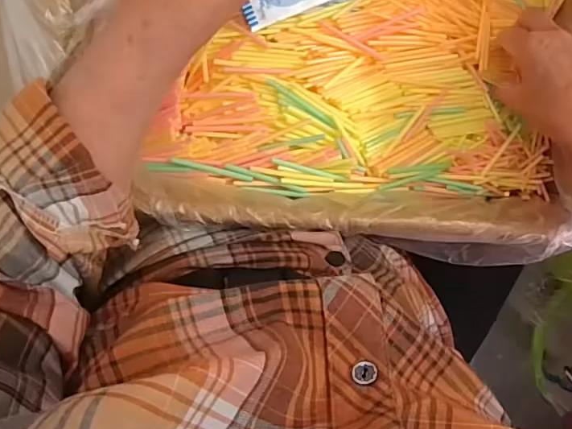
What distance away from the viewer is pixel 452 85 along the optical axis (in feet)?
1.251

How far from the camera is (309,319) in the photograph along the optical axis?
235 mm

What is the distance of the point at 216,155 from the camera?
1.153ft

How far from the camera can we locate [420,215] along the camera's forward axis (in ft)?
1.037

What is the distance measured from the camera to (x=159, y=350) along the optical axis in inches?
8.21

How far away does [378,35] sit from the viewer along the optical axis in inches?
14.27

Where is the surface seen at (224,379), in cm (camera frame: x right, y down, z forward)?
(-2.4, 6.0, 17.3)

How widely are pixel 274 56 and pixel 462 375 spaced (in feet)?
0.847

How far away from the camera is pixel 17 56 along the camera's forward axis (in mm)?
262

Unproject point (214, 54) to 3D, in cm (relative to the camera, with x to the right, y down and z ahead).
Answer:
(-5.5, -11.6, 35.1)

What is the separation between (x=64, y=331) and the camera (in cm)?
21.8

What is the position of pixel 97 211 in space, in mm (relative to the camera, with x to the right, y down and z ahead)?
(-96, -1, 240)

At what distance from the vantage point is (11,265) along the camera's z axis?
22.4 centimetres
